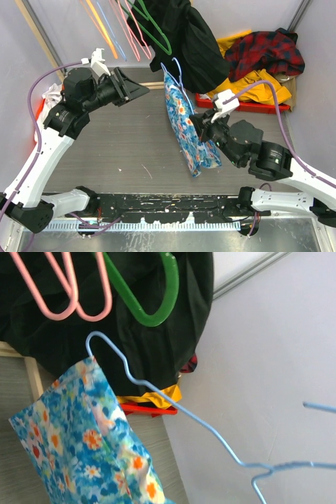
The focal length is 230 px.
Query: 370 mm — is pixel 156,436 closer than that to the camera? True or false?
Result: false
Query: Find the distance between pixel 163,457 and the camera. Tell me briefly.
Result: Judging by eye, pixel 163,457 is 726 mm from the camera.
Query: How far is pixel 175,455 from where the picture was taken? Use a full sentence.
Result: From the viewpoint of this photo, pixel 175,455 is 805 mm away.
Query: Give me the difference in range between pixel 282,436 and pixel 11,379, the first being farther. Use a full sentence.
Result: From the camera, pixel 282,436 is more distant than pixel 11,379 by 242 mm.
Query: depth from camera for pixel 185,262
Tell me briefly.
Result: The distance between the lens and pixel 185,262 is 337 mm.
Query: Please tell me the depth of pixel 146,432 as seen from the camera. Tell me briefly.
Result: Along the camera's viewing axis, pixel 146,432 is 683 mm out.
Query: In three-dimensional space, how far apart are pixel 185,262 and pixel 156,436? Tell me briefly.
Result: Pixel 185,262 and pixel 156,436 are 526 mm apart.
